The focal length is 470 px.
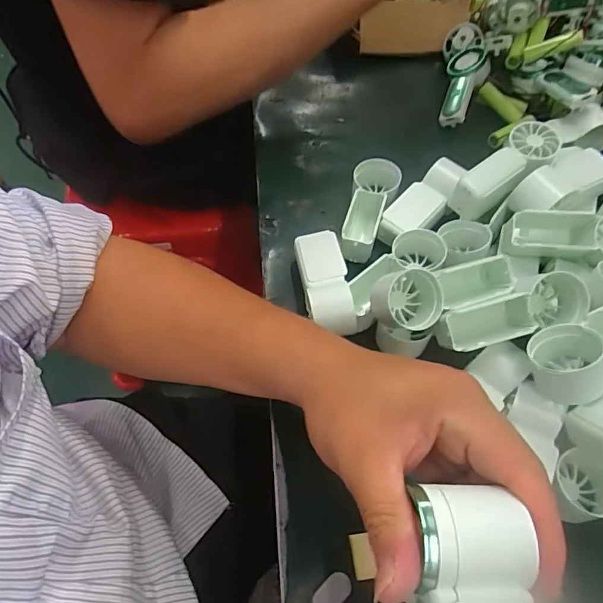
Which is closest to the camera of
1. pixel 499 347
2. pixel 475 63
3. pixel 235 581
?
pixel 499 347

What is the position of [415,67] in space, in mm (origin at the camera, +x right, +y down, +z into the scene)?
(125, -259, 540)

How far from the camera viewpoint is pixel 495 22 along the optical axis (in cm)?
52.3

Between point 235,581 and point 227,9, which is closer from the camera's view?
point 227,9

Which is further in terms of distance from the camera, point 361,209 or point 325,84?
point 325,84

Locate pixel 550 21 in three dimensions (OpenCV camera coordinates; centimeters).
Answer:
(25.1, -28.2, 49.9)

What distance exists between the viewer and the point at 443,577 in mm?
169

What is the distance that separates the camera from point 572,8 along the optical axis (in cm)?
48.1

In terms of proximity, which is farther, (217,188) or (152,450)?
(217,188)

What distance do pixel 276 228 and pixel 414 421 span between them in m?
0.252

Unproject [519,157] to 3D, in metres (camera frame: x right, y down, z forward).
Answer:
(0.170, -0.112, 0.379)

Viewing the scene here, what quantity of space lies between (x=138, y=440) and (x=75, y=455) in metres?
0.145

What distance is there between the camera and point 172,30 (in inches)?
15.05

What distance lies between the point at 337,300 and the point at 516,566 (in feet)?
0.662

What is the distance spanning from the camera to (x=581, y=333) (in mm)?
293

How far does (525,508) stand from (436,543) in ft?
0.121

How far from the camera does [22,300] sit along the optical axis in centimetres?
24.7

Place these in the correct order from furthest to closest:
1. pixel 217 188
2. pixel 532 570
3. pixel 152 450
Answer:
pixel 217 188 > pixel 152 450 > pixel 532 570

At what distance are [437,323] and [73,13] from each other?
35.9 cm

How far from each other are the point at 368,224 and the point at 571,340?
19.2cm

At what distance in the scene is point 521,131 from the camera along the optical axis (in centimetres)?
38.8

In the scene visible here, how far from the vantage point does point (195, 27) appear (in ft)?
1.265

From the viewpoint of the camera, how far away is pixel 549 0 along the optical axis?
0.476 m
